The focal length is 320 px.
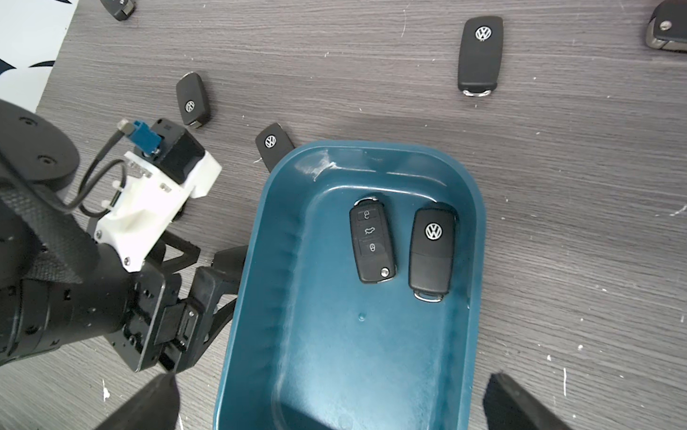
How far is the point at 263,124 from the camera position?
35.8 cm

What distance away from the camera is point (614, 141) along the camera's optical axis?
0.245 metres

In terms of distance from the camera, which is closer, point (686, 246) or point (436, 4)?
point (686, 246)

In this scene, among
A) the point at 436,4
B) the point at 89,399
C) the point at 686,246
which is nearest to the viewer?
the point at 686,246

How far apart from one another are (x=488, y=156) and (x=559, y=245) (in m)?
0.084

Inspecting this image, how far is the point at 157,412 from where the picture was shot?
0.084 metres

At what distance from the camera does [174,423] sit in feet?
0.308

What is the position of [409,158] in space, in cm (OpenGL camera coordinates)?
(4.9, 4.0, -23.6)

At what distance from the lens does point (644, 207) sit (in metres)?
0.232

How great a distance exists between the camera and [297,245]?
29.8 cm

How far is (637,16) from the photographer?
0.256 metres

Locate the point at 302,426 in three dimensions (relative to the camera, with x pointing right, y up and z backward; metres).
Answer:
(-0.035, -0.168, -0.276)

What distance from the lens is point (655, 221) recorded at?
0.228 m

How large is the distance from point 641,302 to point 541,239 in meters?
0.070

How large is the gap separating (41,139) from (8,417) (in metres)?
0.460

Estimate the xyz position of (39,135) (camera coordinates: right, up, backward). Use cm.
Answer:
(-13.9, 3.4, -14.3)

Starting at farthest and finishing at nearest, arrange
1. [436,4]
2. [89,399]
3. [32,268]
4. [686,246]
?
[89,399], [436,4], [686,246], [32,268]

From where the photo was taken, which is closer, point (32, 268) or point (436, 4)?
point (32, 268)

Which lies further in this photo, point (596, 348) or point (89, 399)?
point (89, 399)

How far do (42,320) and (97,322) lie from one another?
0.030 metres

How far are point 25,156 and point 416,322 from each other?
0.257 m

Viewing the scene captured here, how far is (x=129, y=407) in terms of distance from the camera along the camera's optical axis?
78 mm

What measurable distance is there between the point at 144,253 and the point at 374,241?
16.7 cm
